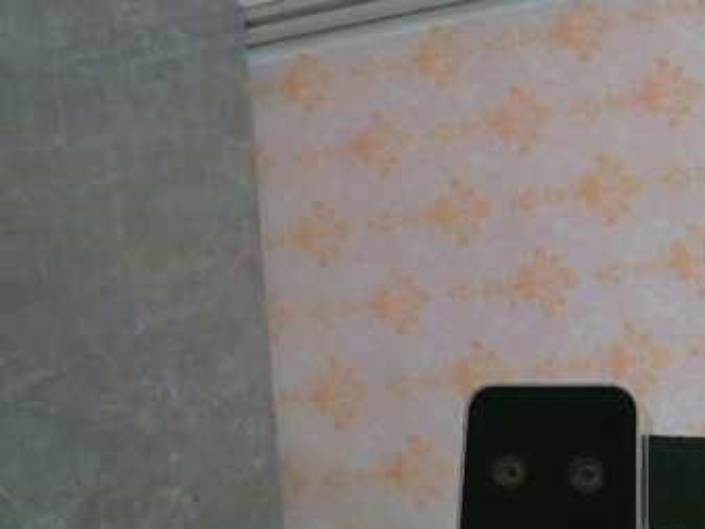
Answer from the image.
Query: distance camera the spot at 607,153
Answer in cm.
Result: Looks like 67.5 centimeters.
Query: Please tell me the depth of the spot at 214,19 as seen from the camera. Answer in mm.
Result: I'd say 650 millimeters.
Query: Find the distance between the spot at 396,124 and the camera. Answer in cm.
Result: The spot at 396,124 sits about 73.1 centimeters away.
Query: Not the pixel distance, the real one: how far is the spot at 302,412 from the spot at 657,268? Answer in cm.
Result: Roughly 31.9 centimeters in a straight line.
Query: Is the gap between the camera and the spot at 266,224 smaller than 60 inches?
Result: yes
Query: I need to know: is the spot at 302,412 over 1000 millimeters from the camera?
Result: no
